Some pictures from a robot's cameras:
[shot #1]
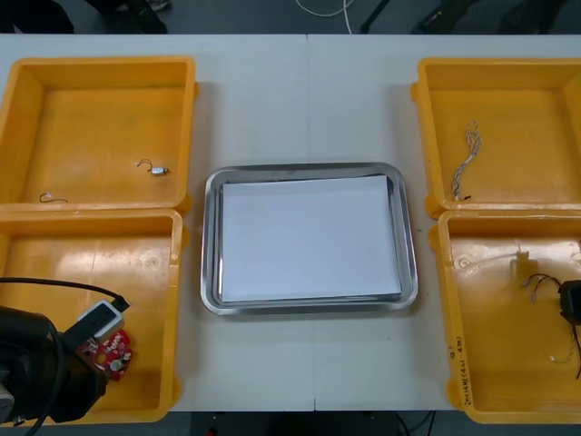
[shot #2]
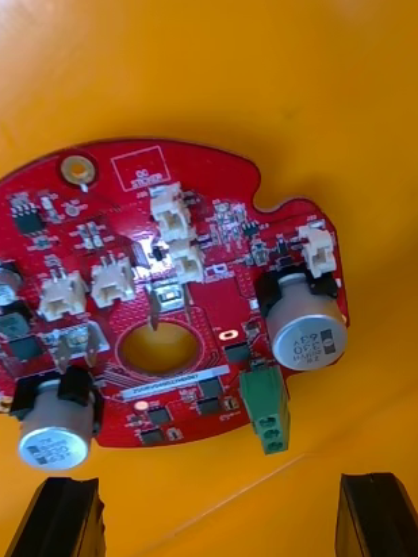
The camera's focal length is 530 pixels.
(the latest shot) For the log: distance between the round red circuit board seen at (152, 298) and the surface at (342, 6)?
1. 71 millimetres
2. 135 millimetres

1. 71 millimetres

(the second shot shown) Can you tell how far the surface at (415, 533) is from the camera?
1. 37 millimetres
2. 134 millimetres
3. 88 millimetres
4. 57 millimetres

3. 88 millimetres

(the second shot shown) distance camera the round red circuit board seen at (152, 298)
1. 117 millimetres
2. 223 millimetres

1. 117 millimetres

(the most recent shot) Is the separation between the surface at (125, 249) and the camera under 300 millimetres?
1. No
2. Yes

2. Yes

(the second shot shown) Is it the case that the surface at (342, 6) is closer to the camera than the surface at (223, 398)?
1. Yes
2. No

1. Yes

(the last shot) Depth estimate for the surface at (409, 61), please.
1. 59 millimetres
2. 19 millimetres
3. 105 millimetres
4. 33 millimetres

3. 105 millimetres

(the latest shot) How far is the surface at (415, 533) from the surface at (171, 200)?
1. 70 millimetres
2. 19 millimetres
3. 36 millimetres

1. 70 millimetres

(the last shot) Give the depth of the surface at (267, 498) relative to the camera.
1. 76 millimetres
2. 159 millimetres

2. 159 millimetres

